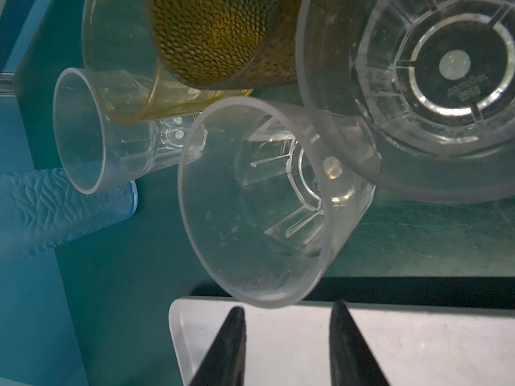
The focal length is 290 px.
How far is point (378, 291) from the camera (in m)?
0.184
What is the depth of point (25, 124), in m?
0.552
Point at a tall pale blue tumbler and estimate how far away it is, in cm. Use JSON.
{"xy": [18, 214], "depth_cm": 25.2}
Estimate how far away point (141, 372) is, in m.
0.396
